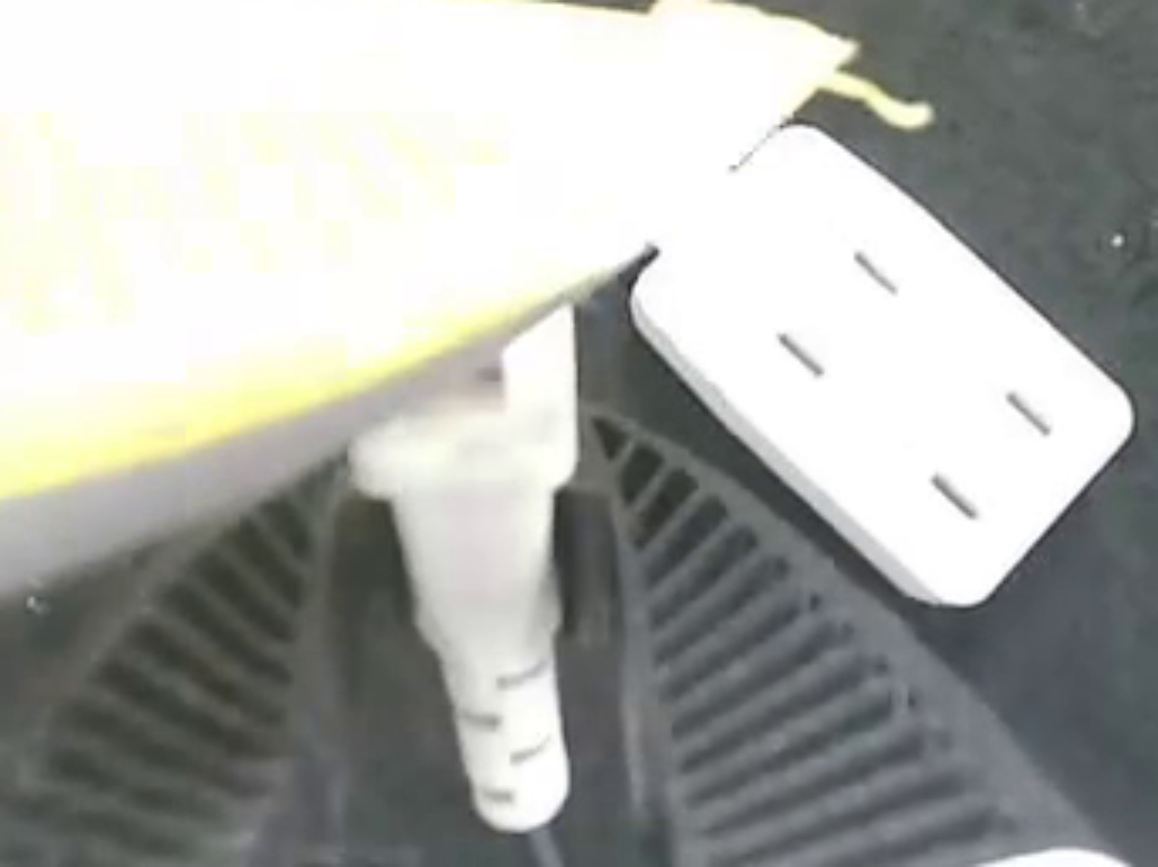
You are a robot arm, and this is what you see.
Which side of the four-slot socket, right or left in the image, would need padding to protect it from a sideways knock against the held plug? left
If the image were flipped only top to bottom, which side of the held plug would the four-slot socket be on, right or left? right
